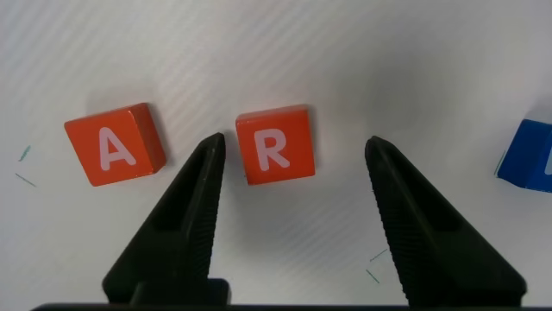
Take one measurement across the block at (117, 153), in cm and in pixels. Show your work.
Physical size ≈ 2.9 cm
Opposite edges: (107, 111), (124, 179)
Size in pixels = √((124 - 107)² + (179 - 111)²) = 70 px
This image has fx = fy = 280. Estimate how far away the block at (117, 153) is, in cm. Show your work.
Depth = focal length · physical size / size in pixels = 280 · 2.9 / 70 = 11.6 cm
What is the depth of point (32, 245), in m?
0.15
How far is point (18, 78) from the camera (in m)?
0.12
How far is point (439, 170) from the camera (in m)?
0.14
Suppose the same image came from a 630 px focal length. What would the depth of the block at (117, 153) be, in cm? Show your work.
Depth = focal length · physical size / size in pixels = 630 · 2.9 / 70 = 26.1 cm
